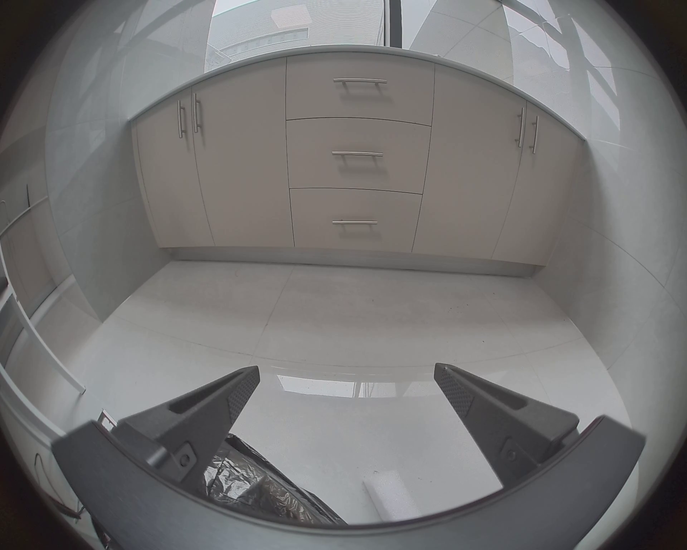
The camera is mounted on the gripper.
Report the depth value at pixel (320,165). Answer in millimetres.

532 millimetres

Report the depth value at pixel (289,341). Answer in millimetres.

474 millimetres

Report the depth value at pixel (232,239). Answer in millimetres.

688 millimetres

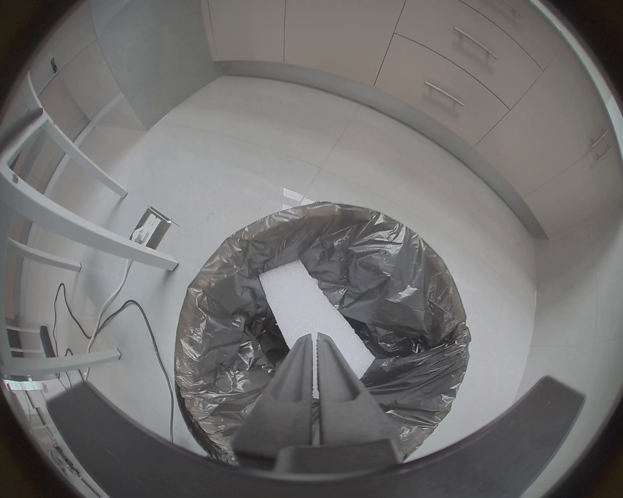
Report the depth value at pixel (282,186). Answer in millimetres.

407 millimetres

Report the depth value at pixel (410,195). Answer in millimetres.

447 millimetres

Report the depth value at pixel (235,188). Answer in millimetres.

394 millimetres

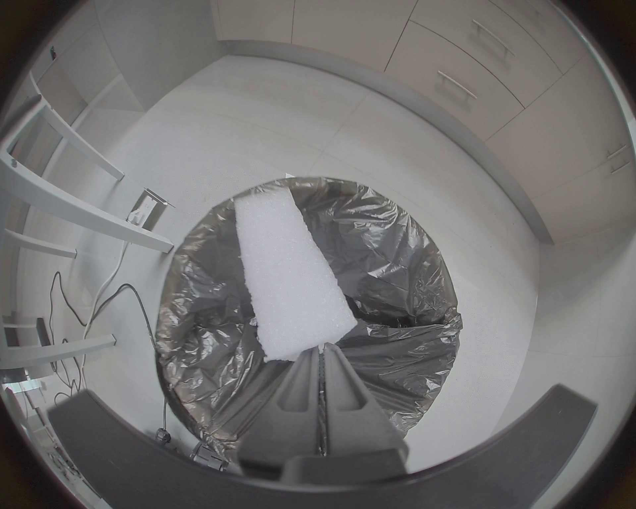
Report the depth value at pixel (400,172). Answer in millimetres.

441 millimetres

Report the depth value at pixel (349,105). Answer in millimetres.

469 millimetres

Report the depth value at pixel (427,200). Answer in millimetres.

437 millimetres

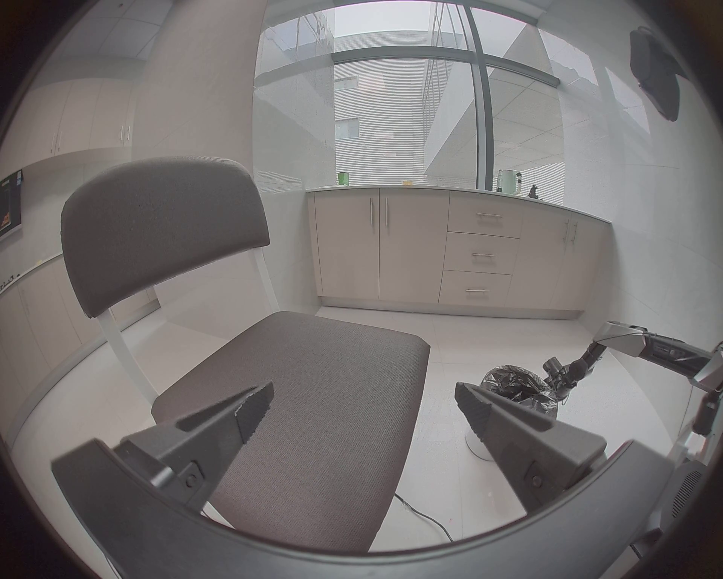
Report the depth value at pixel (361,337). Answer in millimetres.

353 millimetres

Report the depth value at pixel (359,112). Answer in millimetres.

1238 millimetres

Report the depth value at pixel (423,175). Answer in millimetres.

1365 millimetres

